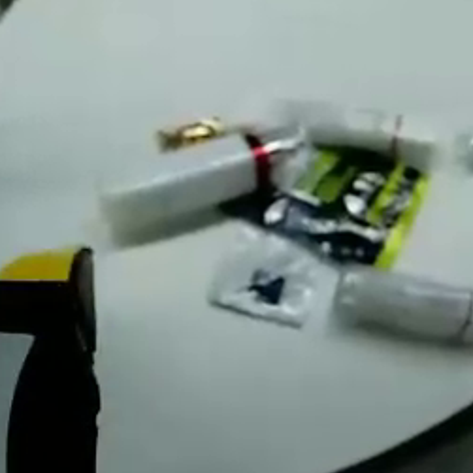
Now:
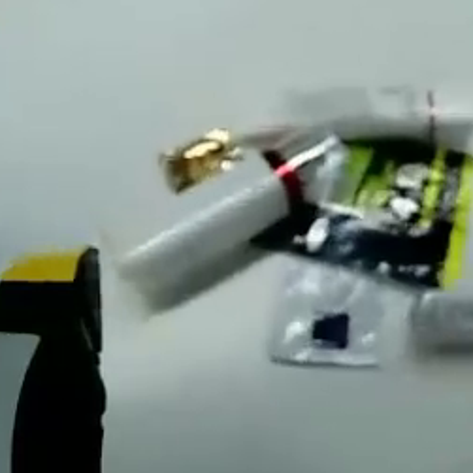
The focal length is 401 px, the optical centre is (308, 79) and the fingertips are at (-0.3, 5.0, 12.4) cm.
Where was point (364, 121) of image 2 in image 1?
[336, 131]
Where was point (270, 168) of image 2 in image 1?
[247, 147]
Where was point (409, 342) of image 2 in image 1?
[333, 311]
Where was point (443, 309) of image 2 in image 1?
[370, 291]
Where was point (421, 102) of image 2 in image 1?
[389, 124]
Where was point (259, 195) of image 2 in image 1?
[232, 168]
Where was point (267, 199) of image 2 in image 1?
[238, 173]
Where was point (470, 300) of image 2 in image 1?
[396, 287]
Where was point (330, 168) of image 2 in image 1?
[299, 162]
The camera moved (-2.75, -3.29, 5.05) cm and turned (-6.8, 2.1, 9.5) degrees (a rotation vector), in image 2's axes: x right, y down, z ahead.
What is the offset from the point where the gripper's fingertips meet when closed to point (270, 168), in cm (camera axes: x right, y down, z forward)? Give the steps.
Same point in image 1: (247, 147)
Lens distortion: small
Without the rotation = (247, 147) rotated by (6.8, -2.1, -9.5) degrees = (241, 109)
Shift in y = 109 - 168 = -59 px
Pixels from centre = 109 - 79 = 30 px
Depth = (focal length * move down - pixels from centre * move ahead) / shift = (401 * (-3.29) - 30 * 5.05) / (-59) = (-1319.29 - 151.5) / (-59) = -1470.79 / (-59) = 24.9 cm
Right of the camera = (x - centre x) * depth / focal length = (270 - 308) * 24.9 / 401 = -2.4 cm
Down from the camera = (y - centre y) * depth / focal length = (168 - 79) * 24.9 / 401 = 5.5 cm
Offset = (right, down, depth) - fingertips = (-2.4, 5.5, 24.9) - (-0.3, 5.0, 12.4) = (-2.1, 0.5, 12.5) cm
If I closed now, would that point be between the fingertips? no
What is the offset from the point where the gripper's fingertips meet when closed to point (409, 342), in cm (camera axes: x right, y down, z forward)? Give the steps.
Same point in image 1: (333, 311)
Lens distortion: too large to triangulate
Depth ~ 18.6 cm
Right of the camera ~ 5.7 cm
Down from the camera ~ 14.8 cm
Offset = (right, down, depth) - fingertips = (5.7, 14.8, 18.6) - (-0.3, 5.0, 12.4) = (6.0, 9.8, 6.2) cm
If I closed now, would that point be between the fingertips? no
